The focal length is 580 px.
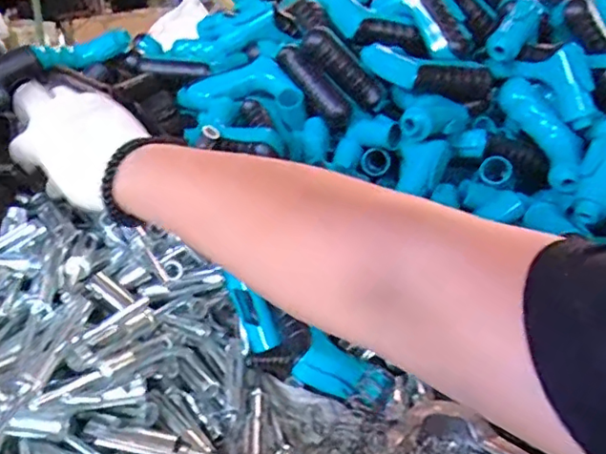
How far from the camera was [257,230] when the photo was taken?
0.344 meters

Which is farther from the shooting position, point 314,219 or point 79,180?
point 79,180

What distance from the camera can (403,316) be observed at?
11.14 inches

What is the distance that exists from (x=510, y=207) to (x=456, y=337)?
0.387m

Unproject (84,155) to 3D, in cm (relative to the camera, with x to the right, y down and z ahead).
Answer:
(-17.8, -5.8, 46.2)

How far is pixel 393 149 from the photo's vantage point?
623 millimetres

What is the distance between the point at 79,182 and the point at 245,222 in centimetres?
18.0

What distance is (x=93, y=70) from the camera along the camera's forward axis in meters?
0.714

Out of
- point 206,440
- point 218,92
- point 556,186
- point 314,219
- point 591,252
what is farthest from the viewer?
point 218,92

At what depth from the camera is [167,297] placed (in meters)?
0.515

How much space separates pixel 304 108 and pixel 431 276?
410 mm

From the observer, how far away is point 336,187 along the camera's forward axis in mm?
331

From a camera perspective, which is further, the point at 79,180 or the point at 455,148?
the point at 455,148

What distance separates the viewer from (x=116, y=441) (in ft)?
1.323

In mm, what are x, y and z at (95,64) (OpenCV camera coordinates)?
(-260, -204, 716)

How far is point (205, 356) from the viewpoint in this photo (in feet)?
1.703

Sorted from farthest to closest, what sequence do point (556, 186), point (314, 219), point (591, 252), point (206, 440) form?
point (556, 186) → point (206, 440) → point (314, 219) → point (591, 252)

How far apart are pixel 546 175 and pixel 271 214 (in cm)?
40.4

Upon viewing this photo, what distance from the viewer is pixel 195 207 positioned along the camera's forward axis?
0.376 m

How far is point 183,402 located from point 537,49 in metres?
0.541

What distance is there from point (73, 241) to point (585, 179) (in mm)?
491

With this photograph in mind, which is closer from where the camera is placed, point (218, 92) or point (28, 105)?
point (28, 105)

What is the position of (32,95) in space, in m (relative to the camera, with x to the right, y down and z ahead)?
(-0.219, -0.106, 0.461)
